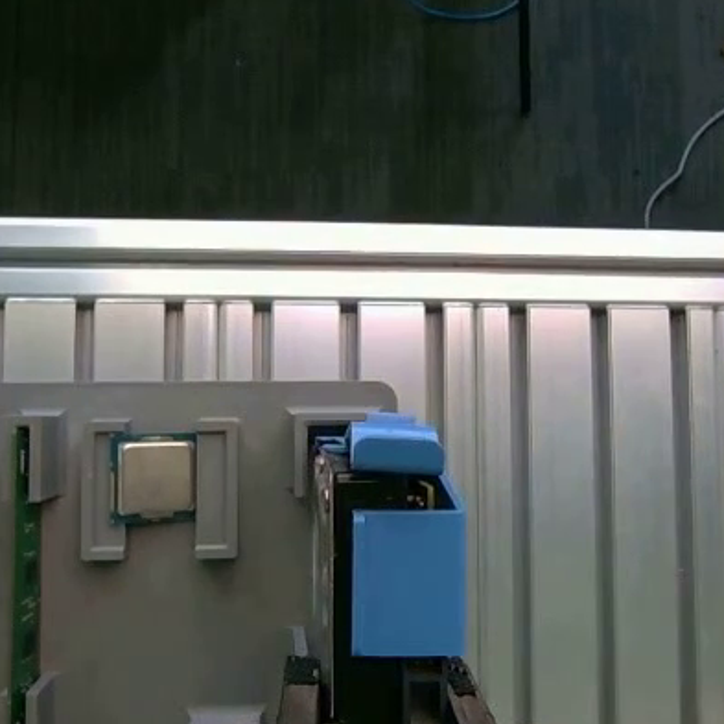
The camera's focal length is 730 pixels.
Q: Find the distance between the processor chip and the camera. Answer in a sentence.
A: The depth is 30.4 centimetres.
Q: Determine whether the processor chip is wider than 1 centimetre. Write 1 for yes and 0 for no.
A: 1
